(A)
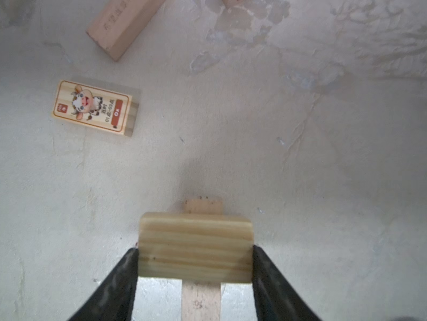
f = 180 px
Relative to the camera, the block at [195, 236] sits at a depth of 94 mm.
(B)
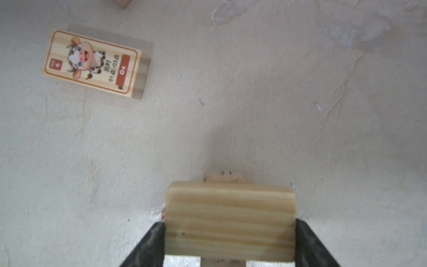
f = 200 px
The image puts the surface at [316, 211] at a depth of 135 mm.
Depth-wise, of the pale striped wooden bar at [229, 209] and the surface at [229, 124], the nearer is the pale striped wooden bar at [229, 209].
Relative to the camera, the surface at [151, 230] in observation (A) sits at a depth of 92 mm.
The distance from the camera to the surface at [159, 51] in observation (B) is 143 mm.
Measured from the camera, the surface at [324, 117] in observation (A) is 151 mm away.
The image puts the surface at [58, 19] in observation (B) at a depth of 149 mm.
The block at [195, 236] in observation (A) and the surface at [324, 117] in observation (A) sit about 131 mm from each other.
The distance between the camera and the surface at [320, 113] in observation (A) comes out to 151 mm.
